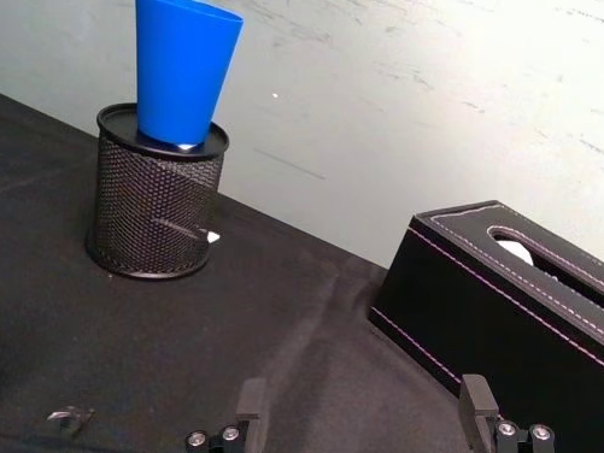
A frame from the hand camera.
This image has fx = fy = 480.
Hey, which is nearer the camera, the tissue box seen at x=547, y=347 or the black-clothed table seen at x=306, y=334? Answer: the tissue box
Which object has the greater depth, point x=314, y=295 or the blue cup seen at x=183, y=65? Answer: point x=314, y=295
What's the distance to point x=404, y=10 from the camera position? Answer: 59.3 cm
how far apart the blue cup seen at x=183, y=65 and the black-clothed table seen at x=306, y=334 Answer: 18.9 cm
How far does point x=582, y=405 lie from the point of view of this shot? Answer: 25.8 cm
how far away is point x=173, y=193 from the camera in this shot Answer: 30.4 cm
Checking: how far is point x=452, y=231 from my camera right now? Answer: 31.8 cm
